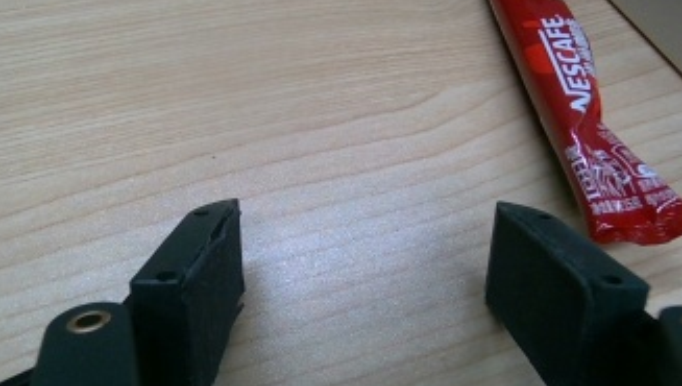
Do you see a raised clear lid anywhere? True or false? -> False
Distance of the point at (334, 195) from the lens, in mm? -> 122 mm.
